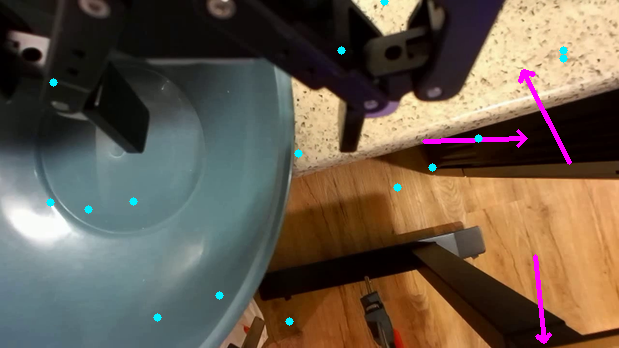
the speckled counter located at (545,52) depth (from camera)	26cm.
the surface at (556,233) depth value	106cm.
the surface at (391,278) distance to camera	108cm.
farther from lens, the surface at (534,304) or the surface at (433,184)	The surface at (433,184).
